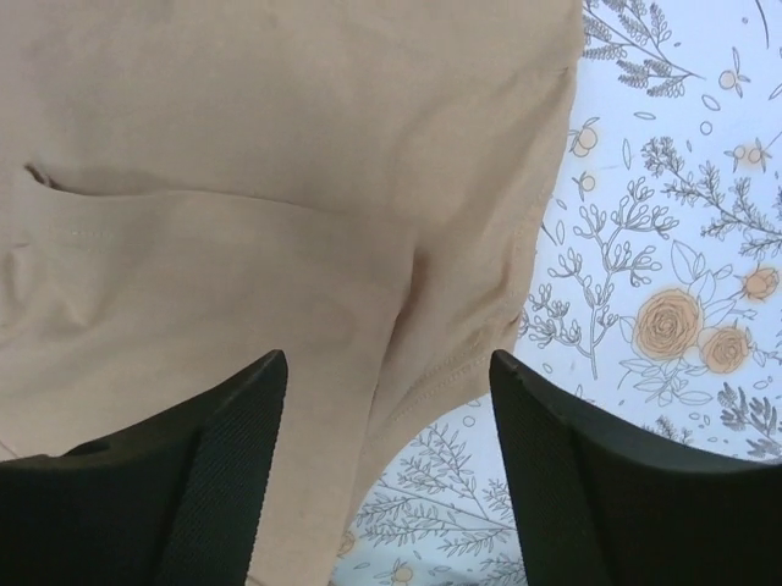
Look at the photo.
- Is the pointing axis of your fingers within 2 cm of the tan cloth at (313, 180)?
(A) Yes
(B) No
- (B) No
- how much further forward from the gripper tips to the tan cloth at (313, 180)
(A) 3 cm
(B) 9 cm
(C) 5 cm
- (B) 9 cm
